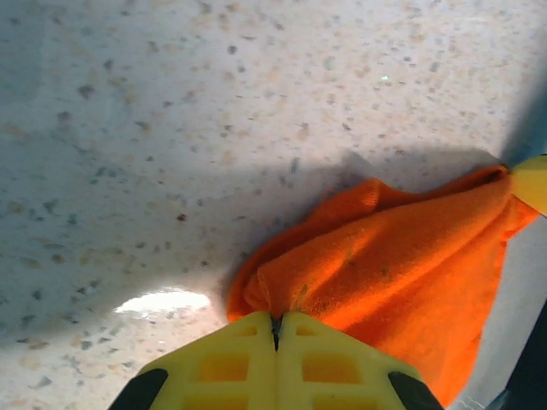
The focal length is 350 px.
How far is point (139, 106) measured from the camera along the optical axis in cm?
7.9

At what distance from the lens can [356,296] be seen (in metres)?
0.118

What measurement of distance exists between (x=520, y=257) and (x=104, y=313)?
42.6cm

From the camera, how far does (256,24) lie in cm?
9.1

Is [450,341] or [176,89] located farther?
[450,341]

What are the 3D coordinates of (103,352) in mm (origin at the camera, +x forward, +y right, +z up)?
(93, -46, -40)

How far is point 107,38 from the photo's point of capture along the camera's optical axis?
7.1cm

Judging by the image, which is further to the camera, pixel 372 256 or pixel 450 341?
pixel 450 341

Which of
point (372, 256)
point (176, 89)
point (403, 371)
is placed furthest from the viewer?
point (372, 256)

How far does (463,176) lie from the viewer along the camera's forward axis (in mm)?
207

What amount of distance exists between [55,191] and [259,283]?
5.9 cm

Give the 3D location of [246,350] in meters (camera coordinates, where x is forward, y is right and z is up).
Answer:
(0.071, -0.005, -0.029)

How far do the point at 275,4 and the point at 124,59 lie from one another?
1.70 inches

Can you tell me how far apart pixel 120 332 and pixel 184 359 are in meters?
0.037

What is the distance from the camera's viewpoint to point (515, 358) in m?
0.625

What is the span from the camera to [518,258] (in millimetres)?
374

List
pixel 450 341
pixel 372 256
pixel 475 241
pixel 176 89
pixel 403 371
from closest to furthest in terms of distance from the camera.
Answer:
pixel 403 371 < pixel 176 89 < pixel 372 256 < pixel 475 241 < pixel 450 341

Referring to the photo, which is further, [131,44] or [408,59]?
[408,59]

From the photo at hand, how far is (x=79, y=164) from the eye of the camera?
7.5 cm

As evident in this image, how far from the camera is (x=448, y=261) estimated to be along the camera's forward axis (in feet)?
0.576

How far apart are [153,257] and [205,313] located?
29 mm

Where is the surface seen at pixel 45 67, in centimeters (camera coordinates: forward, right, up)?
(6.5, -4.3, 2.6)

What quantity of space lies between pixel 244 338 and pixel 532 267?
0.496 meters
